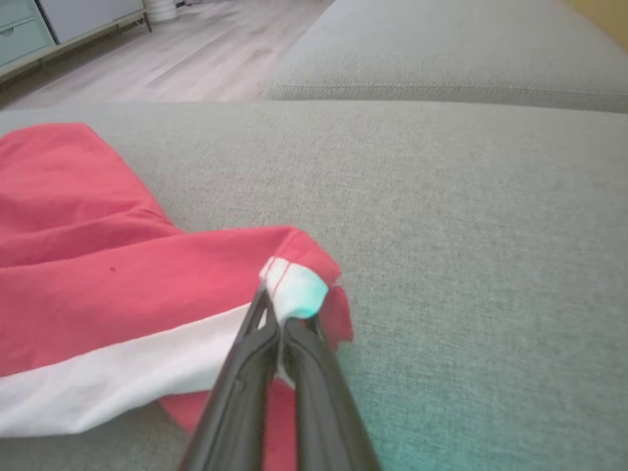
Q1. depth of pixel <254, 36>
A1. 2111 mm, roughly.

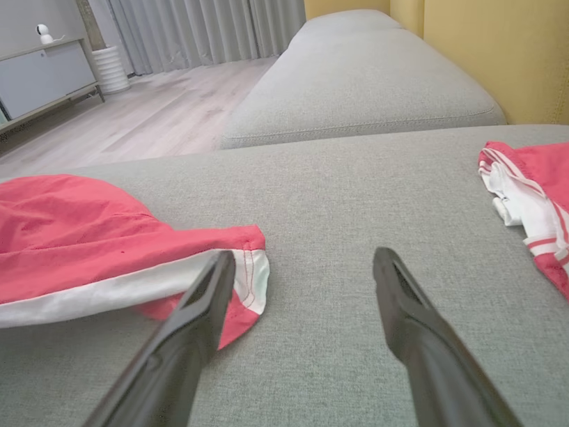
Q2. depth of pixel <503, 111>
A2. 628 mm, roughly.

